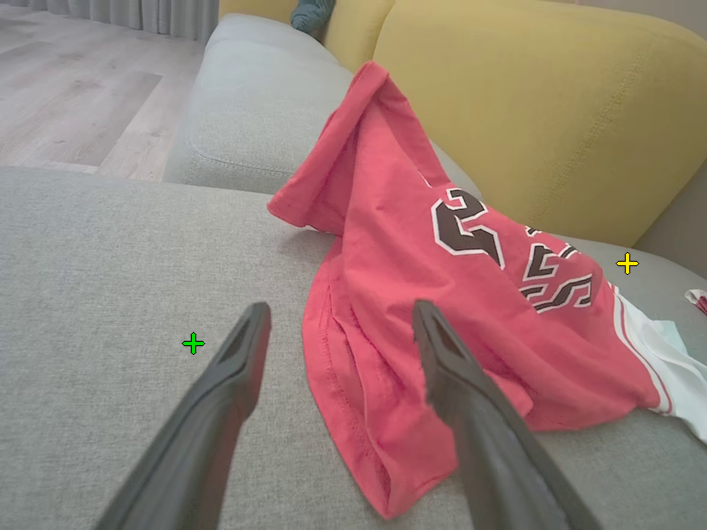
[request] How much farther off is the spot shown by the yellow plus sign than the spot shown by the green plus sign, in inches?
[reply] Roughly 12 inches farther from the camera.
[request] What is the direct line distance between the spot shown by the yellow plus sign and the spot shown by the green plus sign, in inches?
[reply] Around 22 inches.
